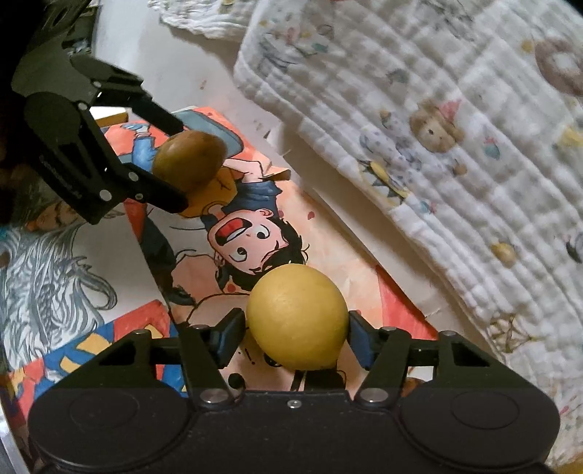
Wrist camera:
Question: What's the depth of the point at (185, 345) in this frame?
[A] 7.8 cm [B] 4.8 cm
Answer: A

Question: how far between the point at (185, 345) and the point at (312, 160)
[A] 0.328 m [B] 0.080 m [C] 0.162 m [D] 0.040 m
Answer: C

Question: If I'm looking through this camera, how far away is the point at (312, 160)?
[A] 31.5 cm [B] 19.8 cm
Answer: B

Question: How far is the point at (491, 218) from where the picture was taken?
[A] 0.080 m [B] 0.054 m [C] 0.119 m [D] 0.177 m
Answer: C

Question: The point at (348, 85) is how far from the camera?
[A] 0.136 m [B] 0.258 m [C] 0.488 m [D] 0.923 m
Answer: A

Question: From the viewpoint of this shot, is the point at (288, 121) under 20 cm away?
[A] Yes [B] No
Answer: A

